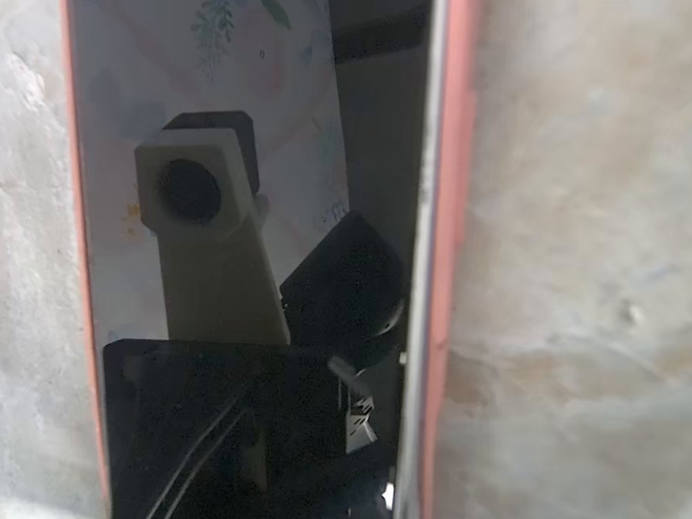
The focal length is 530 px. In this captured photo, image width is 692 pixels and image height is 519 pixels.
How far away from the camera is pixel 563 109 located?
0.07 m

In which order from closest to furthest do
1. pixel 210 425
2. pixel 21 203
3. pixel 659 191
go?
pixel 659 191
pixel 210 425
pixel 21 203

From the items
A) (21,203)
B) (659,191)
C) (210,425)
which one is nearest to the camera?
(659,191)

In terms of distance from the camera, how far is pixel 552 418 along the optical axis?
0.263 ft

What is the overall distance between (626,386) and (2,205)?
0.14 metres

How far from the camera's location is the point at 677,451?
0.07 meters

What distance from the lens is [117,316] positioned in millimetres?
105

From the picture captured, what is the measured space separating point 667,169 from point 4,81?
133mm

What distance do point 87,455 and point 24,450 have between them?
3.1 centimetres

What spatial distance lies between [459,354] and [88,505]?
11.2cm

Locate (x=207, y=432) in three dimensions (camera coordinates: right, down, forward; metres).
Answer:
(-0.028, 0.032, 0.100)

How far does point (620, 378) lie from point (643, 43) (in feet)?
0.13

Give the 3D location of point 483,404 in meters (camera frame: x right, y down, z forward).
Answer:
(0.021, 0.022, 0.084)

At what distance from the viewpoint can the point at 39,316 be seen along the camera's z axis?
0.428ft

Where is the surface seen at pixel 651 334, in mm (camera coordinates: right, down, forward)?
(39, 10, 74)

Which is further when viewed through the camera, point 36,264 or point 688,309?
point 36,264

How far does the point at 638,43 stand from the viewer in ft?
0.23

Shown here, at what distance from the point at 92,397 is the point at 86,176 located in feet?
0.18

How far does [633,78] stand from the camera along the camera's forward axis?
0.234 feet

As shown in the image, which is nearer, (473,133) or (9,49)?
(473,133)

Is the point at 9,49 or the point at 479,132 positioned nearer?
the point at 479,132

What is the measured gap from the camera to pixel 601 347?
7.6cm

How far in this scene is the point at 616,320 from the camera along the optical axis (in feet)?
0.25
